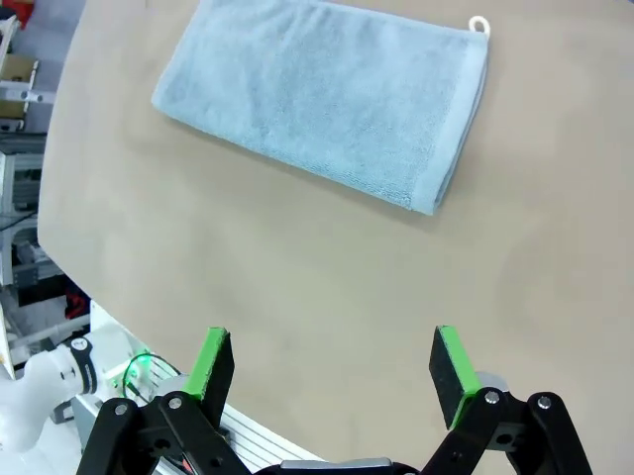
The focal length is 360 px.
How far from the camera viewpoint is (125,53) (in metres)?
0.446

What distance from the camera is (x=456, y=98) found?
0.278 m

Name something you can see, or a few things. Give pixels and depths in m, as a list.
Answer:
- light blue towel (326,100): 0.327 m

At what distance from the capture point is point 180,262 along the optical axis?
428 millimetres

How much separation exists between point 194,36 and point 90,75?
0.267 m

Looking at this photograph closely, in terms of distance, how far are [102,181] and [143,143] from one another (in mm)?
117

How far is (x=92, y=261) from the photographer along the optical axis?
0.519m

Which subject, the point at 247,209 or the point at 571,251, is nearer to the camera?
the point at 571,251

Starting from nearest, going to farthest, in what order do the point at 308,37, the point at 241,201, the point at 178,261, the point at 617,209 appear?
1. the point at 617,209
2. the point at 308,37
3. the point at 241,201
4. the point at 178,261

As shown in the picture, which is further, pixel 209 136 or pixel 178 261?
pixel 178 261

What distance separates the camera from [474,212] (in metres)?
0.287

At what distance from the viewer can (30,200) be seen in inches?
49.71

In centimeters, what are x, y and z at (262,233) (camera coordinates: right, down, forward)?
(-5.9, -1.3, 37.4)

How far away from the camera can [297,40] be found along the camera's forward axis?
33.1 centimetres

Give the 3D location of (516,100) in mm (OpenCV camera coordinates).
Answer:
(170, -124, 258)

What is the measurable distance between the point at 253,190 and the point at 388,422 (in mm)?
283

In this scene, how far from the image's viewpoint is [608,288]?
241 millimetres

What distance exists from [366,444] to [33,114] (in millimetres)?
2745
